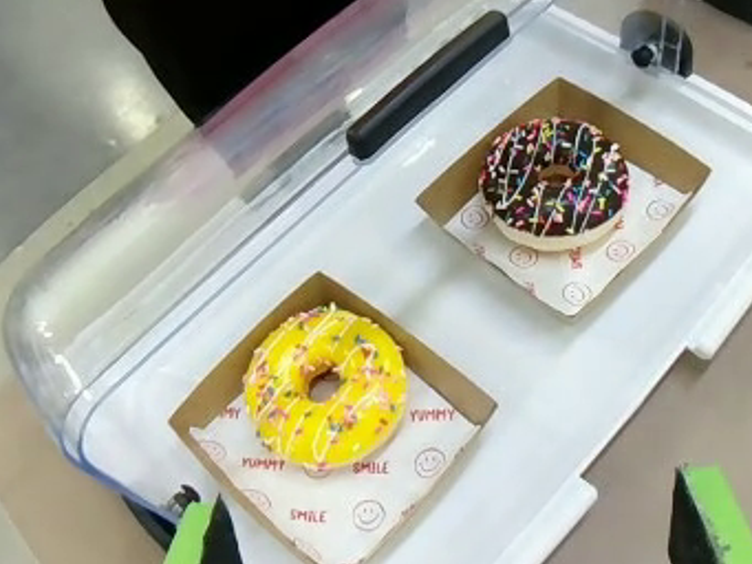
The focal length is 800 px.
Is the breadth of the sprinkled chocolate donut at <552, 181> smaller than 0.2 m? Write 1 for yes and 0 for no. 1
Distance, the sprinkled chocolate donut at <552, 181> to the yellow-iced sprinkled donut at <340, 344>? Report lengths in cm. 16.2 cm.
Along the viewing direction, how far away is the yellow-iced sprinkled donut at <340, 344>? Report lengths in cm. 44.7 cm.
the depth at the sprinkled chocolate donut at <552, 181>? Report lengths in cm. 48.4 cm.
